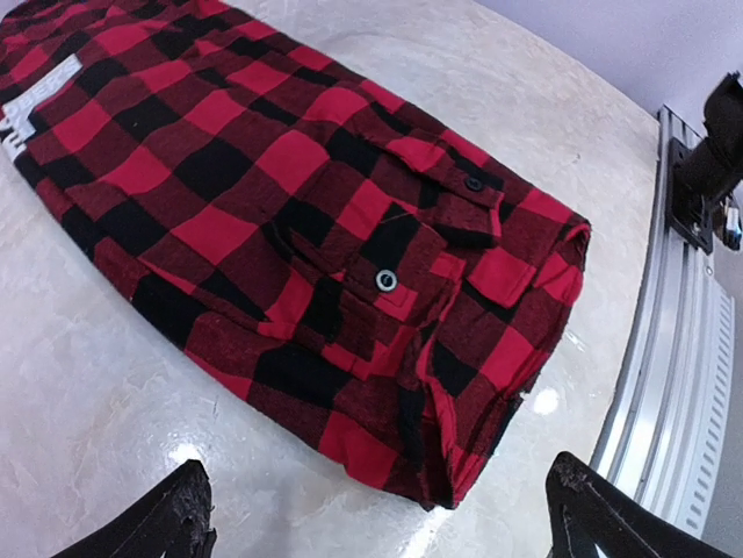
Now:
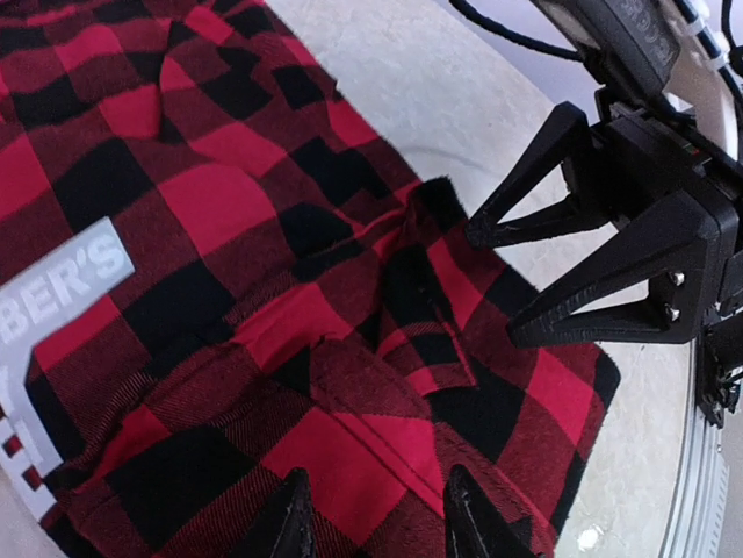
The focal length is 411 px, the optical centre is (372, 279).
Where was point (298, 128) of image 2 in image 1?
[234, 38]
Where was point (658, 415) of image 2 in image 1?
[604, 217]
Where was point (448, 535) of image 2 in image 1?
on the gripper
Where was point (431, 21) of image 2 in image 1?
out of view
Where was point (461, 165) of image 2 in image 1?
[369, 46]
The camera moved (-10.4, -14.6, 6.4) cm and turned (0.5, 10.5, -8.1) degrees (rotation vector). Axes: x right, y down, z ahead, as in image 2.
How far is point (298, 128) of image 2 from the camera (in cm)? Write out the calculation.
Match in image 1: (234, 38)
Lens distortion: too large to triangulate
Depth ≈ 22.2 cm
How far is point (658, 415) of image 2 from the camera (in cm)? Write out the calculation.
Match in image 1: (604, 217)
Lens distortion: too large to triangulate
Depth ≈ 28.6 cm
